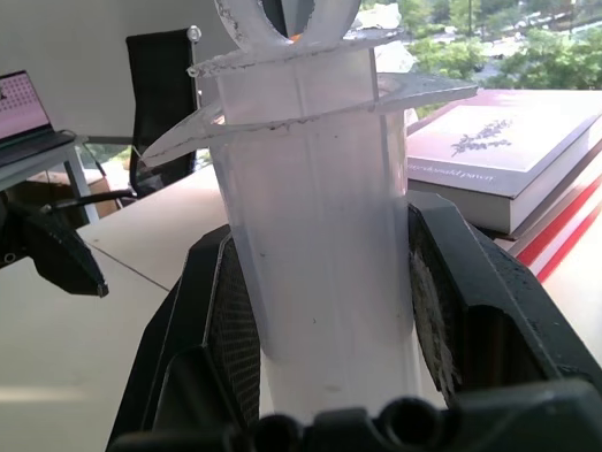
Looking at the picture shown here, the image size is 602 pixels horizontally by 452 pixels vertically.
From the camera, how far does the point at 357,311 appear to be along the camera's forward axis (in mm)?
87

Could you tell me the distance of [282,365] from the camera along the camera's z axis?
9.3cm

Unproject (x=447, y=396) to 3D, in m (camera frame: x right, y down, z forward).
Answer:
(0.022, 0.026, 0.071)

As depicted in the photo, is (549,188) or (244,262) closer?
(244,262)

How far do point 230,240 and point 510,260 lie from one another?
0.163ft

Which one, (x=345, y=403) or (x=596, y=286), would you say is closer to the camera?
(x=345, y=403)

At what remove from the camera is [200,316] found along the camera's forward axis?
6.8 cm

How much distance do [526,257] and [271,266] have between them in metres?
0.309

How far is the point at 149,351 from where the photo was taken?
0.216 ft

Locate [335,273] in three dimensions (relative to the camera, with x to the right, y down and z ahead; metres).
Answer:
(0.006, 0.009, 0.083)

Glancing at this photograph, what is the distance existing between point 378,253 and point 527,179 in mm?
293

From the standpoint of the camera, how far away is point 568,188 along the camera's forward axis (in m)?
0.376

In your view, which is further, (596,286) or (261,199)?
(596,286)

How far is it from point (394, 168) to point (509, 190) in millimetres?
278

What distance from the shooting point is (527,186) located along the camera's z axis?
0.329 m

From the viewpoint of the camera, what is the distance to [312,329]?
0.088 metres

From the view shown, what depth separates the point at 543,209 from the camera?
1.150 feet

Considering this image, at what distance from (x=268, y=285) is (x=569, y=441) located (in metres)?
0.051

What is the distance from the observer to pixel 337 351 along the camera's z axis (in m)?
0.090

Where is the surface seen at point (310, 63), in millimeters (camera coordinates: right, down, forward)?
(1, -25, 69)

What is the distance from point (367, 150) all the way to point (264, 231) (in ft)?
0.075
